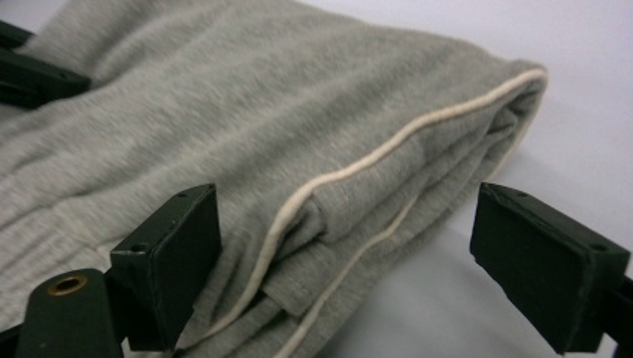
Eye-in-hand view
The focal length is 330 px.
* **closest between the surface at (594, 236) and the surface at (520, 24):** the surface at (594, 236)
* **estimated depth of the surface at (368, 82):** 0.113m
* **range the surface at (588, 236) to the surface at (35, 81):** 0.201m
